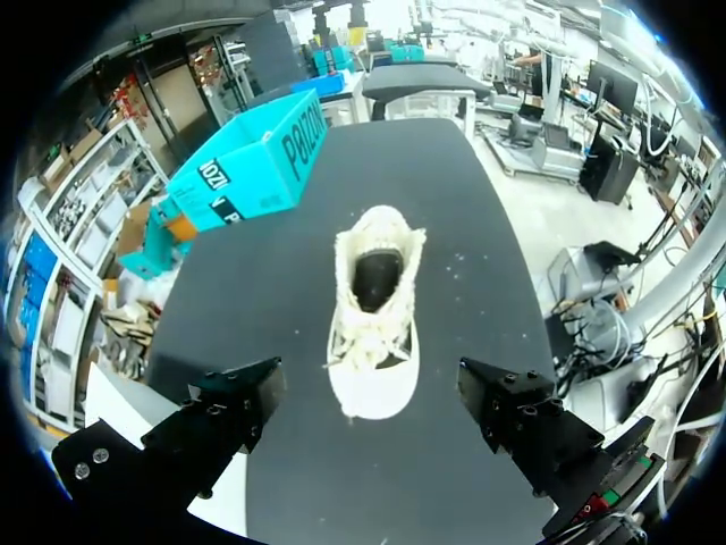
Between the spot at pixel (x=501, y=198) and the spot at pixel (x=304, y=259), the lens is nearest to the spot at pixel (x=304, y=259).
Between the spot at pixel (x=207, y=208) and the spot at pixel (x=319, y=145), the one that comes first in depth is the spot at pixel (x=207, y=208).
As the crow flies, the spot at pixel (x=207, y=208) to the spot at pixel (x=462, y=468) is 62.0 cm.
